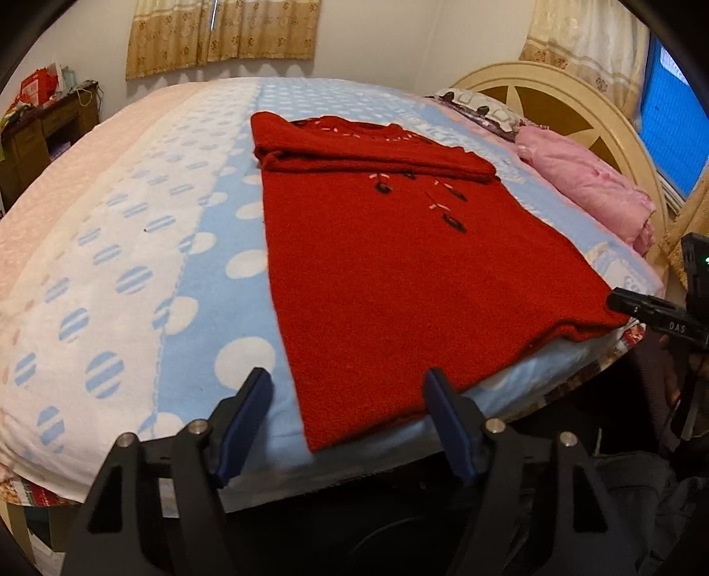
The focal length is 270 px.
Q1. Which has the lower depth value, the point at <407, 185> or the bed near <132, 247>?
A1. That would be the bed near <132, 247>.

Q2. Looking at this photo, what's the depth of the point at <539, 148> (inches)? Round it.
A2. Approximately 24 in.

Q3. From where this photo was taken, how far away is the red knit sweater near <399, 275> (inches)? Round it.
A3. I'd estimate 7 in.

Q4. What depth does the camera see the point at <389, 313> at (inches)? Round it.
A4. Maybe 6 in.

